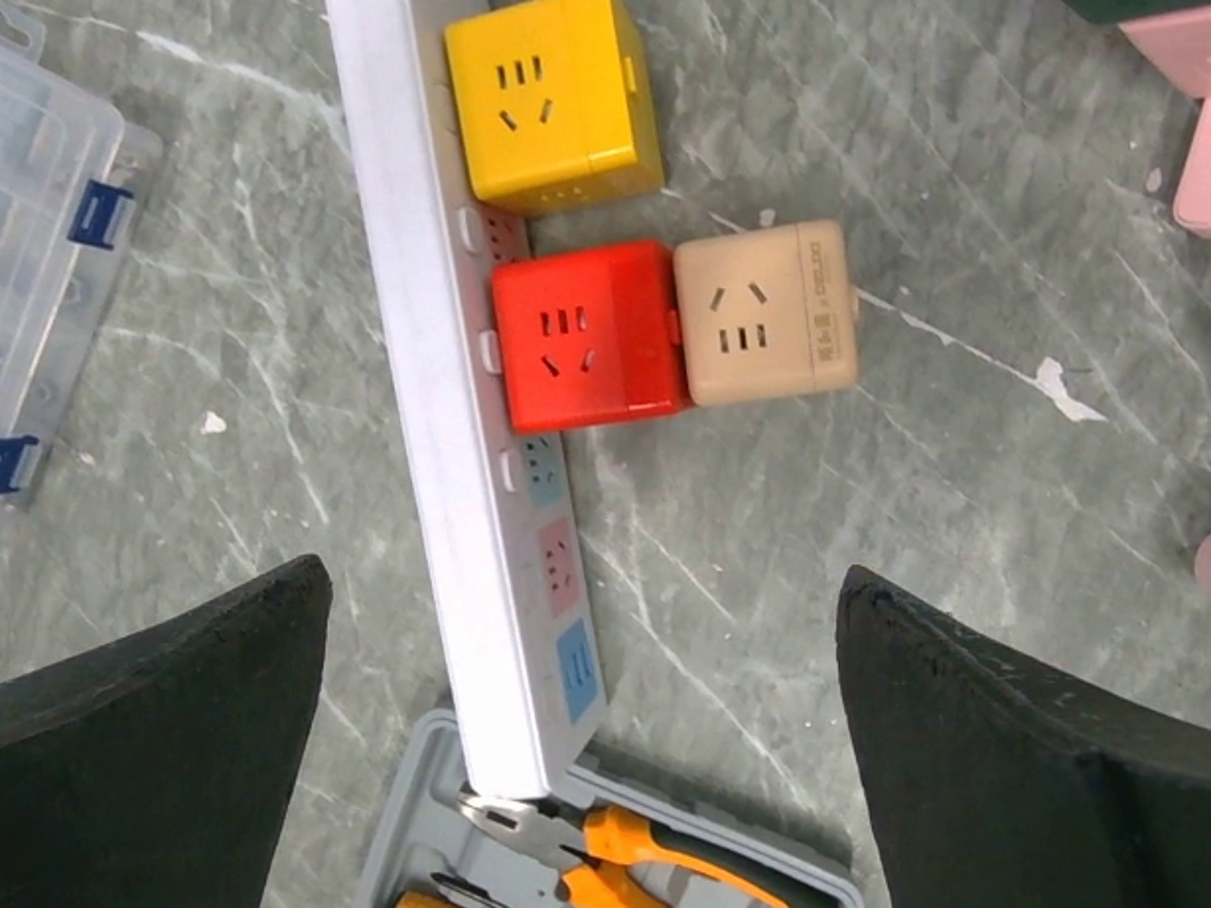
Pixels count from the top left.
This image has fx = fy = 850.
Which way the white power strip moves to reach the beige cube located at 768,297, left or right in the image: right.
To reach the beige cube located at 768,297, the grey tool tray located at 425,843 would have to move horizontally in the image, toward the right.
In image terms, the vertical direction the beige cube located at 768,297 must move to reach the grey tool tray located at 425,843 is down.
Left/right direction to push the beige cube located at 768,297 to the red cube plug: left.
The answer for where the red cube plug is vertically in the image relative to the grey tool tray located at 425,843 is up.
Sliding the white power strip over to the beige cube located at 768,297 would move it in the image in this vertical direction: up.
